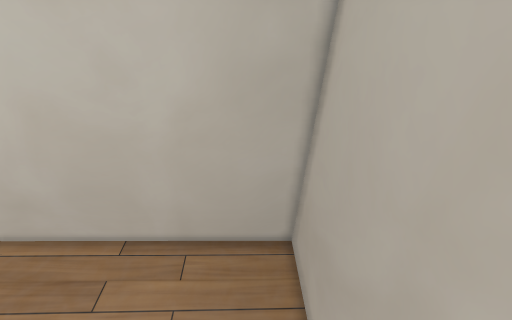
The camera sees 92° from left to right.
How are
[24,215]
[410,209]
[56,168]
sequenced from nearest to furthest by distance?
[410,209] < [56,168] < [24,215]

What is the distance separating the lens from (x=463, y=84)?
0.22m

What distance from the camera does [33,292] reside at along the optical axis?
2.357 ft

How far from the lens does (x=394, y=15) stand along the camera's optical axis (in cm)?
32.1

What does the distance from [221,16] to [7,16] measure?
433 mm

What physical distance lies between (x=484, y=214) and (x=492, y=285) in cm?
5.4

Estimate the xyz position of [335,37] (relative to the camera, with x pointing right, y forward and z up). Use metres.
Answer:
(0.169, 0.524, 0.261)

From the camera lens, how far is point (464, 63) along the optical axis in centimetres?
21.9

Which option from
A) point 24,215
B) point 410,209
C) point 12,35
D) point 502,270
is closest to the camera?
point 502,270

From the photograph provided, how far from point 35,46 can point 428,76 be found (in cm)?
73.0

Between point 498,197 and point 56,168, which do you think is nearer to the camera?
point 498,197

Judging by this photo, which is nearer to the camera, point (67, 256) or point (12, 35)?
point (12, 35)

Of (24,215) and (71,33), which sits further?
(24,215)

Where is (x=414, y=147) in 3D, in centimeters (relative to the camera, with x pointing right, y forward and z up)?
(18.0, 28.0, 1.4)

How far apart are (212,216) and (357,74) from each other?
0.62 meters

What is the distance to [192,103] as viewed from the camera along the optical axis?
617 millimetres

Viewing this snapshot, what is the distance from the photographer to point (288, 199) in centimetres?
80.8

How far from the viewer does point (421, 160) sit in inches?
10.57

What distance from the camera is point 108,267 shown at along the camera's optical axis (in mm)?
795

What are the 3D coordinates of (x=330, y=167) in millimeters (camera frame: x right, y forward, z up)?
(163, 539, -16)

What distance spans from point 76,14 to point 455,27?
0.64 meters

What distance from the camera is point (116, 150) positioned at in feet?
2.23

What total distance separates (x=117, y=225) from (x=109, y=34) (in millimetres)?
604
